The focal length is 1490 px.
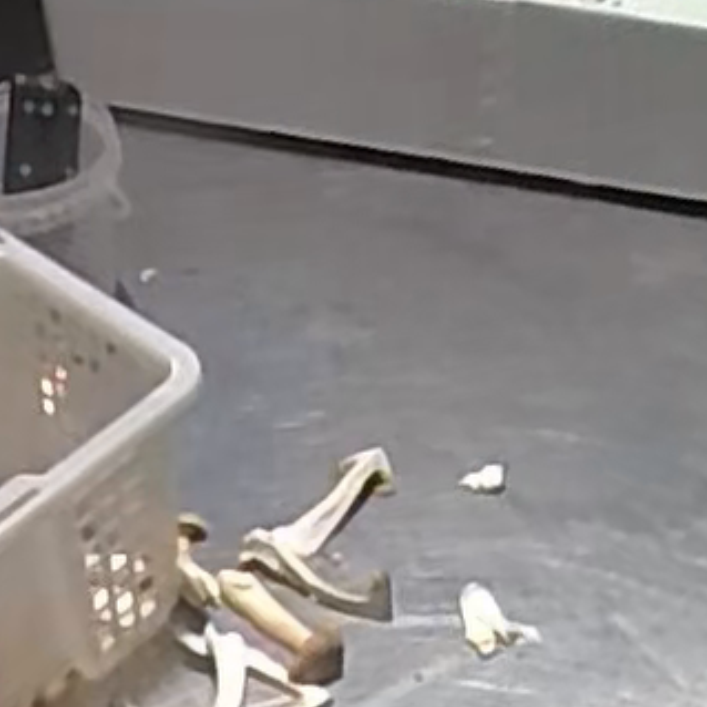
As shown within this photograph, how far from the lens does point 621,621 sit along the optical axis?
0.79 m

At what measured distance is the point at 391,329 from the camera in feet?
3.18

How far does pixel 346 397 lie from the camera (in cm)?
91.3

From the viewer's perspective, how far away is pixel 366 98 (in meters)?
1.08

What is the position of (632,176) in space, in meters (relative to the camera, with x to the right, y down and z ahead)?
(0.204, -0.129, 1.088)

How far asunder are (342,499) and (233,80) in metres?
0.41

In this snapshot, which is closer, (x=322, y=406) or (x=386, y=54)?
(x=322, y=406)

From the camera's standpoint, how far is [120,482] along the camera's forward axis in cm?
70.5

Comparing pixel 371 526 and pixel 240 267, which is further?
pixel 240 267

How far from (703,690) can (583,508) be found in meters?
0.14

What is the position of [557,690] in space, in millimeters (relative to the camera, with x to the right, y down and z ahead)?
(104, 171, 749)

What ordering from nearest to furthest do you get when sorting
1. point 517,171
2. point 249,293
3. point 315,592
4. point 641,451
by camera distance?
point 315,592
point 641,451
point 249,293
point 517,171

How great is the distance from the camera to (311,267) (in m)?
1.02

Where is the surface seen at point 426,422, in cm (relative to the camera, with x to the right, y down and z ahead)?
(4.4, 4.2, 89.8)

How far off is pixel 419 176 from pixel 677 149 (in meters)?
0.19

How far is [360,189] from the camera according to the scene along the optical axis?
1085 millimetres

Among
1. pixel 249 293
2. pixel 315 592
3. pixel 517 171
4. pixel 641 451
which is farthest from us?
pixel 517 171

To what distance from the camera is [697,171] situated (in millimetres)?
1065

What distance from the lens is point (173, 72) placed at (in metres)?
1.12

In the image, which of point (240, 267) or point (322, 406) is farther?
point (240, 267)

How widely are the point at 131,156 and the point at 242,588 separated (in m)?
0.46

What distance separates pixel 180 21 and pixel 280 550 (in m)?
0.46

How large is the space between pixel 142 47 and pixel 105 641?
20.32 inches
